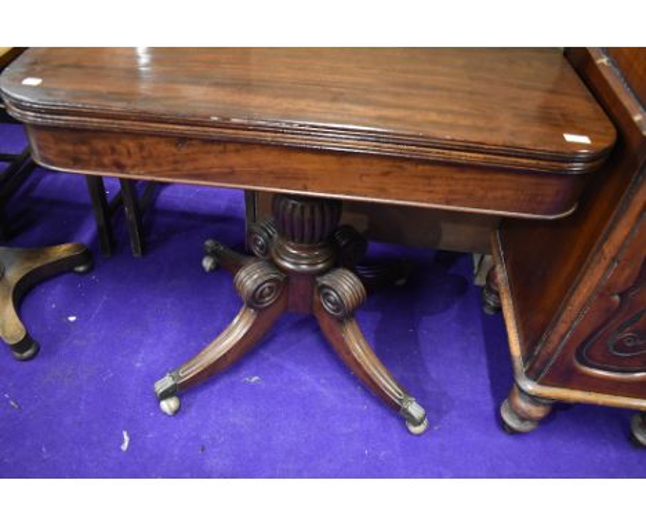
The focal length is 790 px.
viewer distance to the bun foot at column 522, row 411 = 1.36 m.
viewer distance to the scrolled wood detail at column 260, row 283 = 1.35 m.
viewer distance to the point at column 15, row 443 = 1.34 m.
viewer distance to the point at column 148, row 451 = 1.35 m.
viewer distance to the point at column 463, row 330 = 1.60 m.
